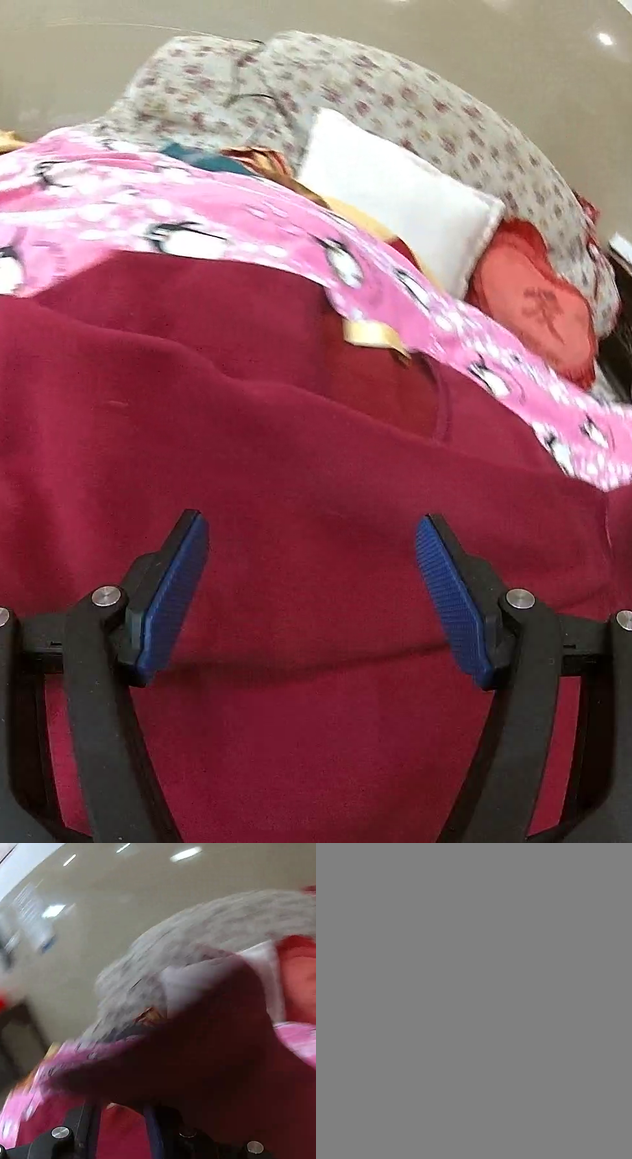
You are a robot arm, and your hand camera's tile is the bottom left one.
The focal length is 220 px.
What's the range from the camera to the spot at (86, 994)?
(A) 4.8 feet (B) 2.6 feet
Answer:
(A) 4.8 feet
How far is the spot at (73, 917) from me, looking through this camera?
(A) 4.2 feet (B) 2.7 feet
Answer:
(A) 4.2 feet
From where this photo was taken, how far away is the spot at (95, 857)?
(A) 1.6 feet (B) 2.5 feet (C) 3.7 feet (D) 5.5 feet
Answer:
(C) 3.7 feet
Let me know the depth of the spot at (53, 939).
(A) 0.7 feet (B) 4.6 feet (C) 1.3 feet (D) 2.4 feet
Answer:
(B) 4.6 feet
How far off is the spot at (39, 912) from whoever took this picture?
(A) 8.9 feet (B) 4.4 feet
Answer:
(B) 4.4 feet
Is the camera more than 4 feet away from the spot at (285, 896)?
(A) No (B) Yes
Answer:
(A) No
Give the depth of the spot at (39, 1109) relative to the camera.
(A) 2.2 feet (B) 1.1 feet
Answer:
(B) 1.1 feet
